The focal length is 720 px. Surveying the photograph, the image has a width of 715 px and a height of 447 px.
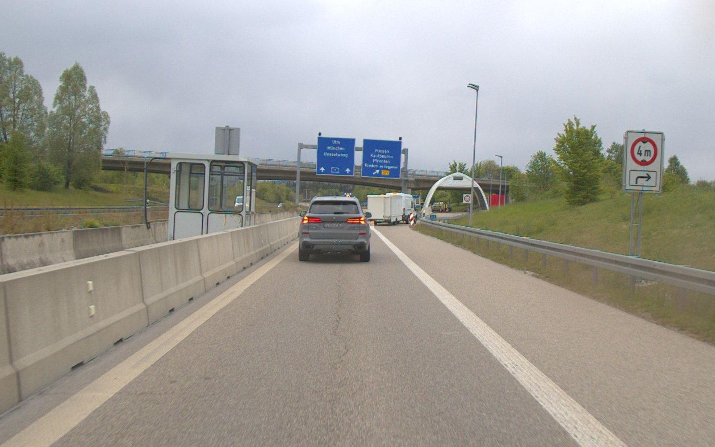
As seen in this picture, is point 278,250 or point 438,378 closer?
point 438,378

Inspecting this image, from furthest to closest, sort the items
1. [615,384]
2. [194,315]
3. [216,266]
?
[216,266] > [194,315] > [615,384]

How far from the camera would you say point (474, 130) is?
54.6m

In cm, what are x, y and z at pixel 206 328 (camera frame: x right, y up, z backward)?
(-184, -123, -892)

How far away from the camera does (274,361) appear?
7.10 m

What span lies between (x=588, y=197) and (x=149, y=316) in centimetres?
4264

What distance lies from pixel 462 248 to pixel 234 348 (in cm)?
2021

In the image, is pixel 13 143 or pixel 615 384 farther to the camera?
pixel 13 143

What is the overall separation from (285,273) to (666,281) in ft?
27.2

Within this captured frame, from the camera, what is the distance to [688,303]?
10635 mm

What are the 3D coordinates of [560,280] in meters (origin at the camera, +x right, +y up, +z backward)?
(4.37, -1.17, -15.43)

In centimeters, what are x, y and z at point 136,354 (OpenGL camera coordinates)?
(-224, -126, -740)

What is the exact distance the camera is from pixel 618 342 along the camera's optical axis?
27.1 ft

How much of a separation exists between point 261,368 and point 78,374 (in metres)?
1.60

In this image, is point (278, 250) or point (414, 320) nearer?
point (414, 320)

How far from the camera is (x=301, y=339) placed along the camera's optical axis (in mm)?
8314

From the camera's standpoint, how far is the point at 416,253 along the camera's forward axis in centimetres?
2372

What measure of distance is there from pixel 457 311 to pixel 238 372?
190 inches

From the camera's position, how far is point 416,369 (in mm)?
6837

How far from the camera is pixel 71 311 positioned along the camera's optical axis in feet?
22.0

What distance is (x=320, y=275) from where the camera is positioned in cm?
1584

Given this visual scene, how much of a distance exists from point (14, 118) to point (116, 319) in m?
79.3

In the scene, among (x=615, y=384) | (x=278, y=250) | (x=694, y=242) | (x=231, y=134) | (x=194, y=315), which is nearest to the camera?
(x=615, y=384)
